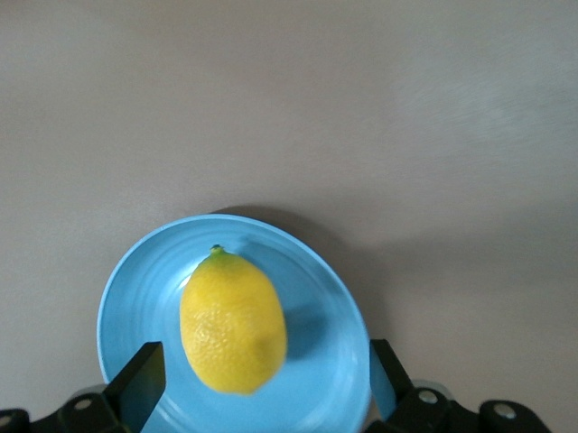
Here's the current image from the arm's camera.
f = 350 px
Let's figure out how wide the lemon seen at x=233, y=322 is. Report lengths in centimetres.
5.9 cm
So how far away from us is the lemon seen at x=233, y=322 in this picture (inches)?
7.4 in
